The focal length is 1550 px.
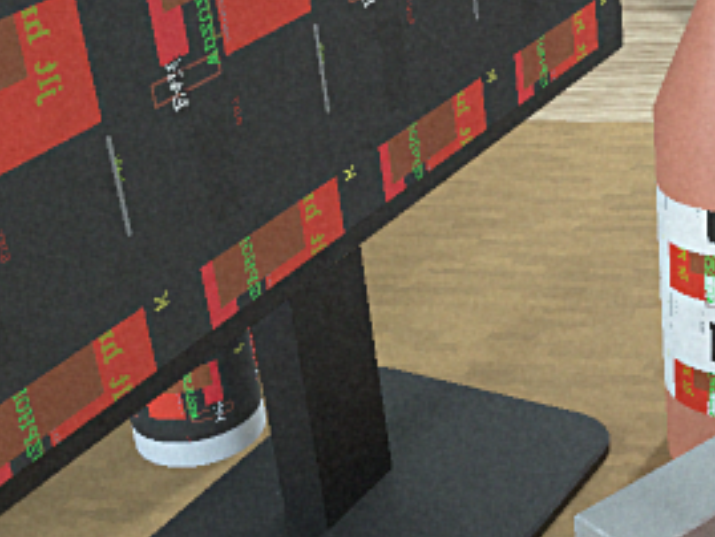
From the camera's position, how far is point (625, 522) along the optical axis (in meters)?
0.661

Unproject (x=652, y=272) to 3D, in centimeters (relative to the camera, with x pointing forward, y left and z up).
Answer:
(95.0, -18.2, -0.3)

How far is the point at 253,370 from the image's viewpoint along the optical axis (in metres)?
0.838

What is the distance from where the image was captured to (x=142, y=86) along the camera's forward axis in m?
0.579

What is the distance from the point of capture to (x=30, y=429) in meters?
0.564

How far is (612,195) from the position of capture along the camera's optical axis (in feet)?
3.461

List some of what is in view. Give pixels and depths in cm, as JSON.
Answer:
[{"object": "monitor", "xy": [49, 43], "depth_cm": 53.9}, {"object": "block", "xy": [687, 522], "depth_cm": 65.4}]

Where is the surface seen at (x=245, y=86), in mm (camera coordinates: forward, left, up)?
(626, 43, 72)

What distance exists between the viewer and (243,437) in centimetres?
83.6

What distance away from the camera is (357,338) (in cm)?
74.0

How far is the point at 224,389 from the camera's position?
0.818m
